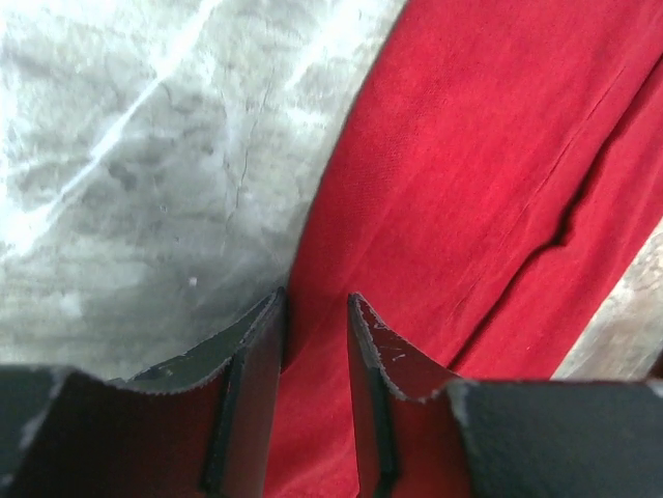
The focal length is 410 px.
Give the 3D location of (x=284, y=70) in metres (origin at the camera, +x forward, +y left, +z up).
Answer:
(0.122, 0.014, 0.055)

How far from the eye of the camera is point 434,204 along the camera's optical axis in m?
0.172

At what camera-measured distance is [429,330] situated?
200 millimetres

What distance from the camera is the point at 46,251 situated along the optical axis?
0.353 feet

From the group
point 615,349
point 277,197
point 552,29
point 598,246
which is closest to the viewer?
point 277,197

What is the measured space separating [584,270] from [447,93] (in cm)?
17.4

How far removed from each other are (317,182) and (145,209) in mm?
57

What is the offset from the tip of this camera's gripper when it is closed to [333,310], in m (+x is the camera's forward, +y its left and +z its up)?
(0.014, -0.007, -0.006)

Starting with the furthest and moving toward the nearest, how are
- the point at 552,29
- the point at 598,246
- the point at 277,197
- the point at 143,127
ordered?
1. the point at 598,246
2. the point at 552,29
3. the point at 277,197
4. the point at 143,127

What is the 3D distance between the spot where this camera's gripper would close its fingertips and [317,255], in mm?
16

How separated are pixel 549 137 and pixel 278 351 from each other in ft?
0.530

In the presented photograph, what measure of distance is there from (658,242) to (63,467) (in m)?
0.413

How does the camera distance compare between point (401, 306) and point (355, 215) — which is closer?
point (355, 215)

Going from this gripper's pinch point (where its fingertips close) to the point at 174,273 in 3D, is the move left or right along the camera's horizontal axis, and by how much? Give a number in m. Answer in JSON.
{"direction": "left", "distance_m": 0.043}

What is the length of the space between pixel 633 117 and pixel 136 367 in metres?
0.276

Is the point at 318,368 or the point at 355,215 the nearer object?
the point at 355,215

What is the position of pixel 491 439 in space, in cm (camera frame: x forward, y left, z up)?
(3.1, -1.2, -1.4)

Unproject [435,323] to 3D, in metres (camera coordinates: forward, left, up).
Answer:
(0.200, -0.052, -0.035)

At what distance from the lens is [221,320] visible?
0.470 feet

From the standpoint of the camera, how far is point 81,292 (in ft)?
0.380

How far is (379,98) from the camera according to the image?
14.0 centimetres

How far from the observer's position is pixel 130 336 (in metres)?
0.129

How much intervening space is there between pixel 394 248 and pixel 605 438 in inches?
5.54

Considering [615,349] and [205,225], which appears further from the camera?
[615,349]

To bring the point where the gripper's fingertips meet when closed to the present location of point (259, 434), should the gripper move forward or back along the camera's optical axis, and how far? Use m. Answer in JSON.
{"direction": "back", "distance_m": 0.037}

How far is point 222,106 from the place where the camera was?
0.382 feet

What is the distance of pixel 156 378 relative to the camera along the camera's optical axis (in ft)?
0.229
